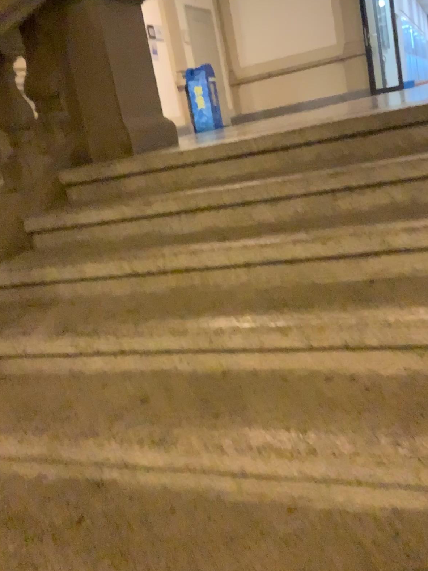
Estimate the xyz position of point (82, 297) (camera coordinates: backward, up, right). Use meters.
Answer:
(-2.06, -0.04, -0.47)

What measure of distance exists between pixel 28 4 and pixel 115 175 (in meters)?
0.91

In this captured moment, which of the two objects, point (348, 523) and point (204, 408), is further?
point (204, 408)

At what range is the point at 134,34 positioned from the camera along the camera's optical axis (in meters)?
3.19

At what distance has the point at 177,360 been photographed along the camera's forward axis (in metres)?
1.76

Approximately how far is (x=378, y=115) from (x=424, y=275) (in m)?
0.89

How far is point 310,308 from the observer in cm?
163

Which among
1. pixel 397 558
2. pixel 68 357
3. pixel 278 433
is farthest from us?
pixel 68 357

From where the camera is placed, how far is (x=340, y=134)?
7.58 ft

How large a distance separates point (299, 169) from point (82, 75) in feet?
4.72

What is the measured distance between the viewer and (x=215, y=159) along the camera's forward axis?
2.55 metres

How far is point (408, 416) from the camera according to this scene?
1.31 m

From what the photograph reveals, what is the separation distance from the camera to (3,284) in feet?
7.51

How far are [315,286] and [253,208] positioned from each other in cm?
52

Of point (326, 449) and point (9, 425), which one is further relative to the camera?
point (9, 425)

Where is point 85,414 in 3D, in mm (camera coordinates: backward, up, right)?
(-1624, -357, -358)

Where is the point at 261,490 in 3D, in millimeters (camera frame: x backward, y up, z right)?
(-1347, -467, 109)

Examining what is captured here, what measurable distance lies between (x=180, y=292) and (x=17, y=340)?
1.99ft

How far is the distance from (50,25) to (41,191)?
0.88 metres

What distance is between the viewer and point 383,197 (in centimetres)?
193

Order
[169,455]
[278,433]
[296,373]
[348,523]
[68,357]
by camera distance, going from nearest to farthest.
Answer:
[348,523], [278,433], [169,455], [296,373], [68,357]

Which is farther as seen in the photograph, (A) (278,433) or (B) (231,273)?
(B) (231,273)

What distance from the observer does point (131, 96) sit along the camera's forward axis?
10.4 feet
